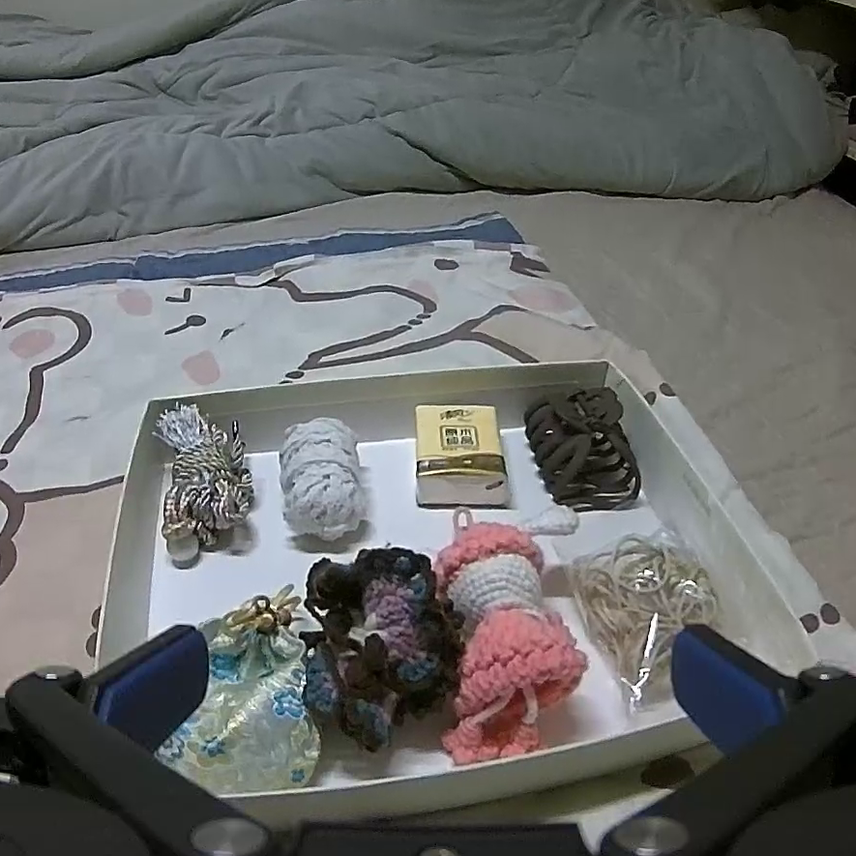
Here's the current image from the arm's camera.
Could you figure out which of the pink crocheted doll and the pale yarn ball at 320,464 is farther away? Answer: the pale yarn ball
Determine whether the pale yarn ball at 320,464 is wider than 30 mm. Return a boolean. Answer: true
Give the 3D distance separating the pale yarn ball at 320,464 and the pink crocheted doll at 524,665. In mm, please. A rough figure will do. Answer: 173 mm
